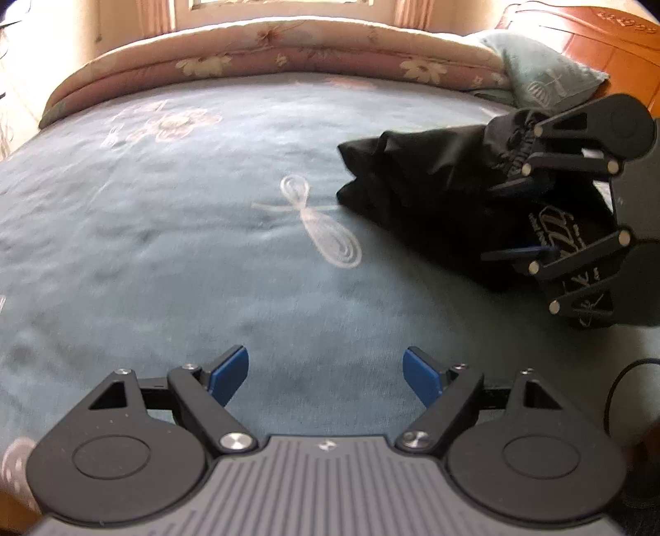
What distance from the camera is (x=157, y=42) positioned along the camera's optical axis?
67.8 centimetres

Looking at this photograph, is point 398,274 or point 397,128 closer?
point 398,274

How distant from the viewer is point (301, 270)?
22.0 cm

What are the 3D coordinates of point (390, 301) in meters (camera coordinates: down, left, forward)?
(0.017, -0.040, 0.206)

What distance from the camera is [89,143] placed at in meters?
0.41

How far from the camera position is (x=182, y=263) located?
0.22 meters

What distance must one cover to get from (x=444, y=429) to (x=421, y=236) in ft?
0.61

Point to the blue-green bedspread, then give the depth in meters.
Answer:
[206,248], 0.229 meters

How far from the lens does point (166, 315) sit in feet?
0.60

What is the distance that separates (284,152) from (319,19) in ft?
2.52

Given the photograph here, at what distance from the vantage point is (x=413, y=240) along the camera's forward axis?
0.23 metres

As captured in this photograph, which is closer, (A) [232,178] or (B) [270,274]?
(B) [270,274]

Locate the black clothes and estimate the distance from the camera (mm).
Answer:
(433, 194), 198 mm

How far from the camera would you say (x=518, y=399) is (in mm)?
69

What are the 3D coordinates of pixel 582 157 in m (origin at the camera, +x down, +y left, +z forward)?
(-0.067, -0.142, 0.120)

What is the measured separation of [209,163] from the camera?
327 mm

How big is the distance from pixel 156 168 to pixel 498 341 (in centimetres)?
40.2

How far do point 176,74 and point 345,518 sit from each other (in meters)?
1.12

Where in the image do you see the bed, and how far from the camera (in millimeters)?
(165,248), 226 millimeters

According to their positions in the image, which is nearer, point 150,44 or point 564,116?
point 564,116
